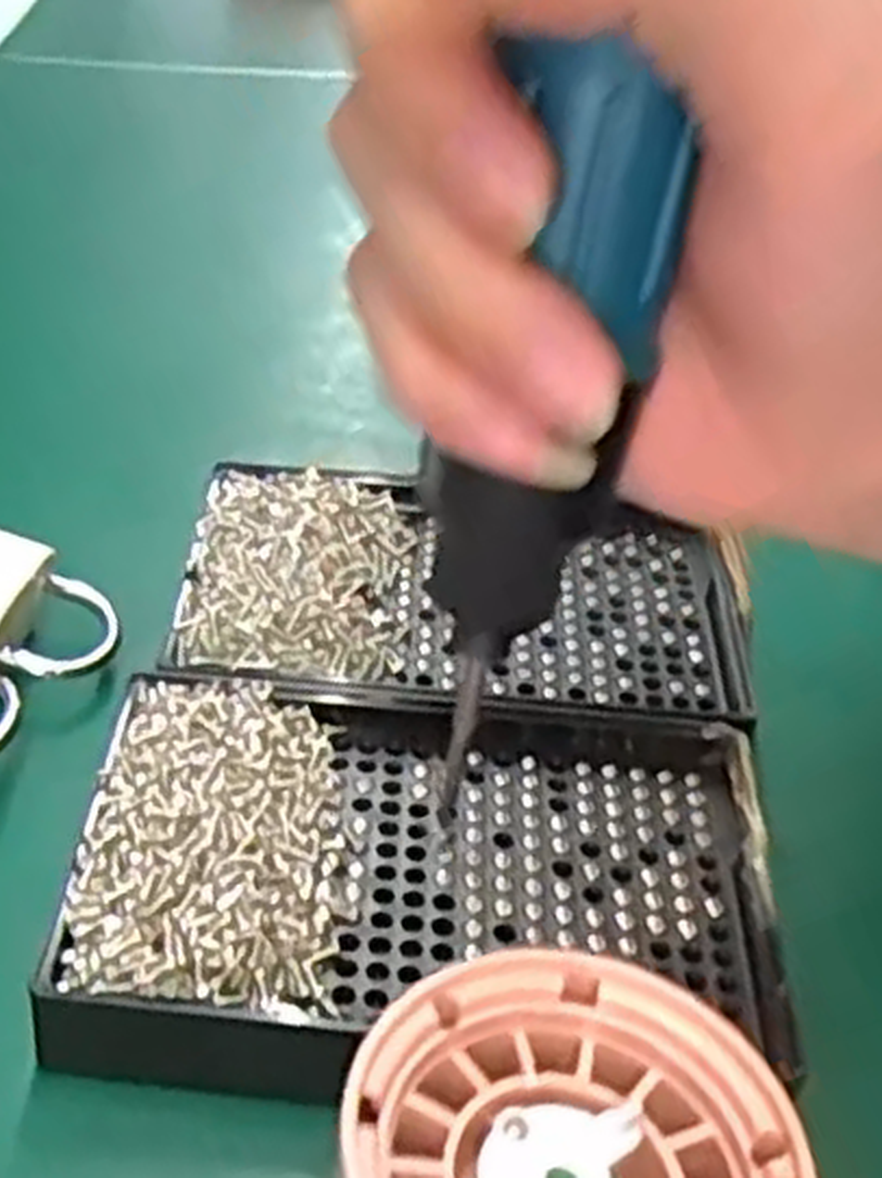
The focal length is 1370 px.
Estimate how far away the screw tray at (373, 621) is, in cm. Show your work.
Endpoints: (184, 563), (746, 617)
Real span ≈ 14.1 cm
Apparent span = √((746 − 184)² + (617 − 563)²) = 565 px
Depth = focal length × real span ÷ apparent span = 1370 × 14.1 ÷ 565 = 34.2 cm
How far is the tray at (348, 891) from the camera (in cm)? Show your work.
Endpoints: (46, 942), (795, 1018)
Real span ≈ 15.3 cm
Apparent span = √((795 − 46)² + (1018 − 942)²) = 753 px
Depth = focal length × real span ÷ apparent span = 1370 × 15.3 ÷ 753 = 27.8 cm
